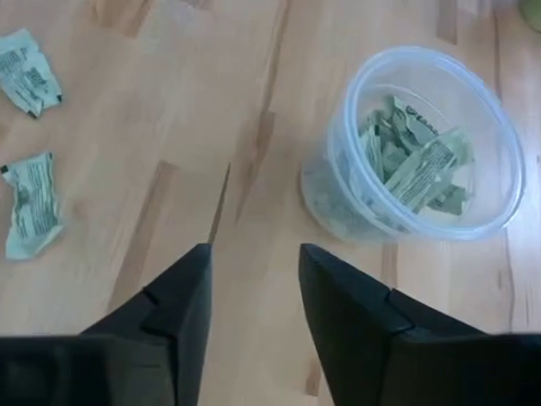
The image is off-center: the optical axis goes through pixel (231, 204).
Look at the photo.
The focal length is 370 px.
In m, how far is the small pale green-and-white paper packet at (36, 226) from the fingertips along x, y and z, given camera axes x right, y down, z forward? Positive values mean it lies in that axis's positive direction from the fingertips. [-0.114, -0.005, 0.087]
Assuming the axes x right, y down, z forward, what is the location of the round translucent plastic cup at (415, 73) in m relative to the camera? [0.105, -0.072, 0.205]
